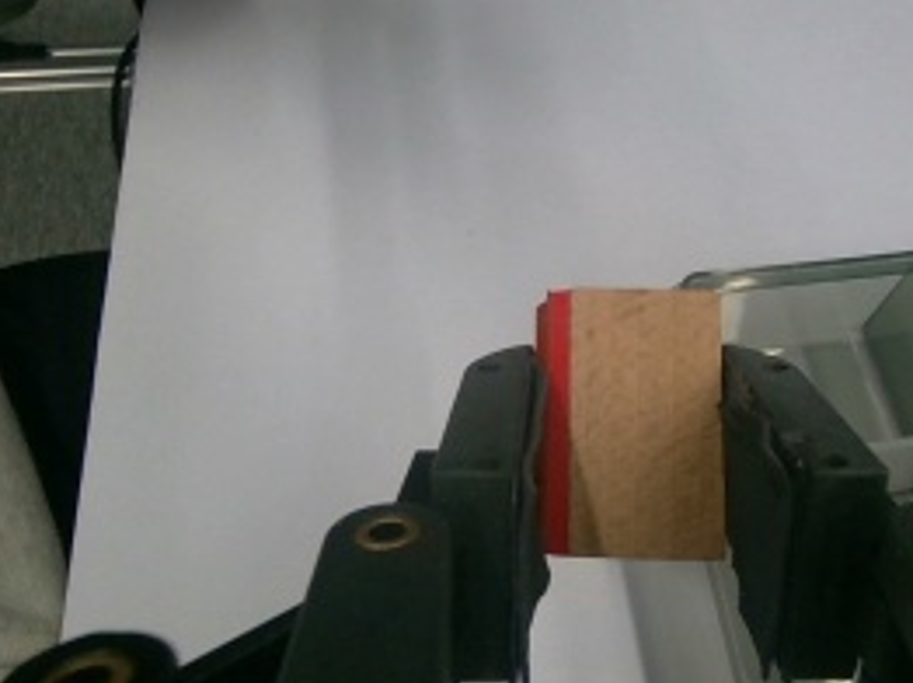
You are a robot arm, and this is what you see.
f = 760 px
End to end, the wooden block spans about one inch.
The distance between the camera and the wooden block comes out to three inches.
